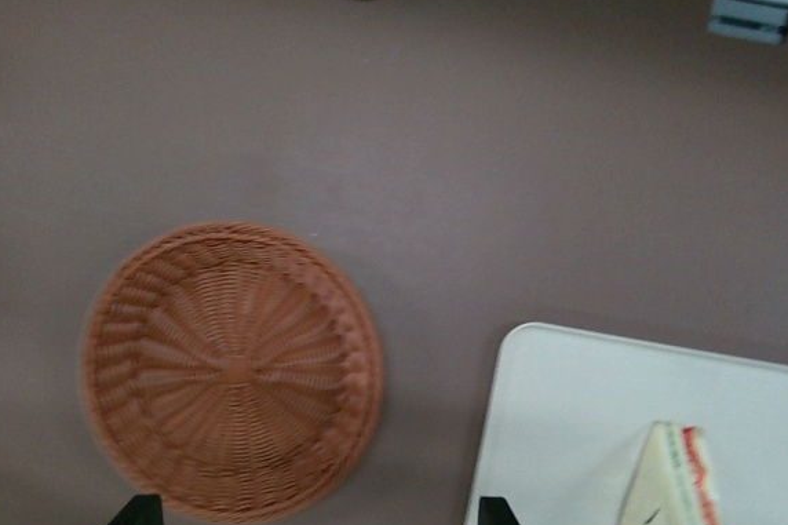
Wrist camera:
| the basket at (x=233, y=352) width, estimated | 0.290 m |
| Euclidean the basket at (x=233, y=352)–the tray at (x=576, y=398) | 0.359 m |
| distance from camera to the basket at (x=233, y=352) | 0.548 m |
